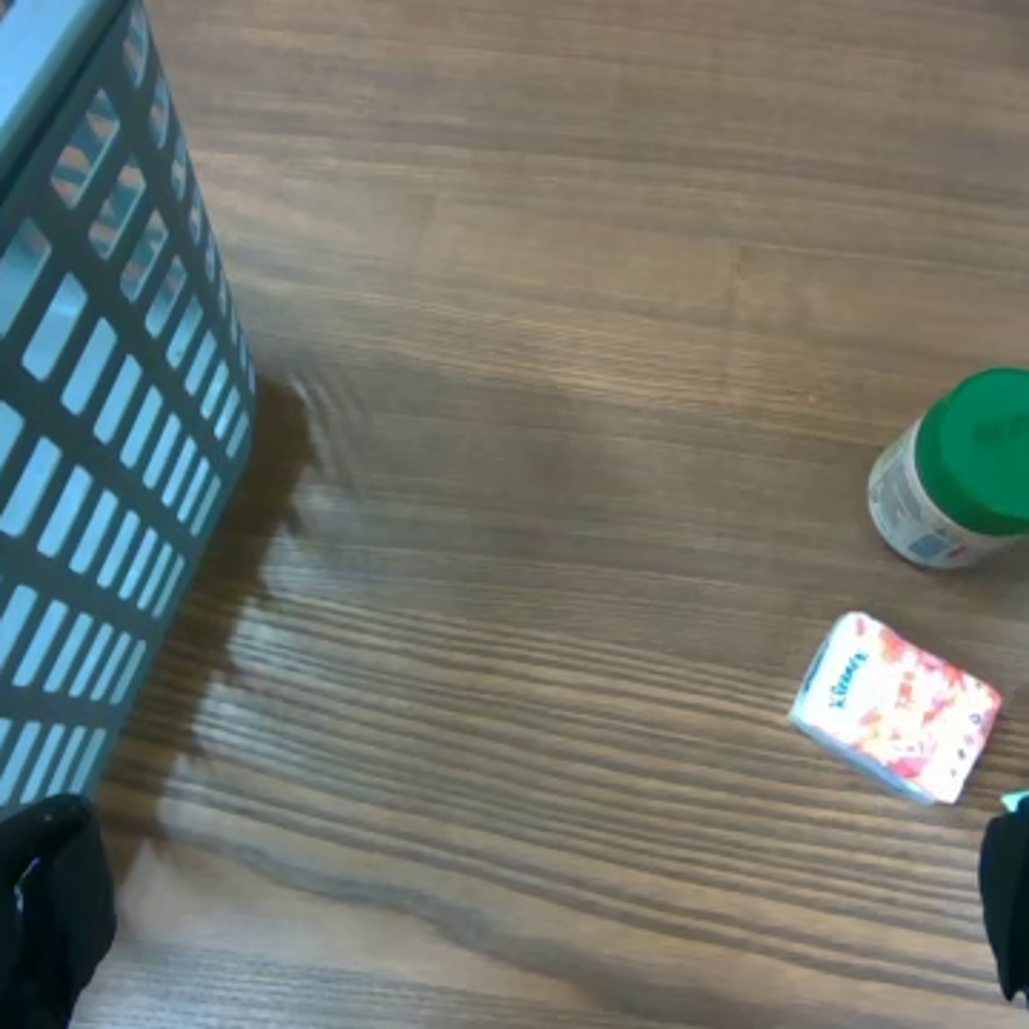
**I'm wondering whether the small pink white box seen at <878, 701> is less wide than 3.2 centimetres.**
nope

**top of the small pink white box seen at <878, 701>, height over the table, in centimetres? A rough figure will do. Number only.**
3

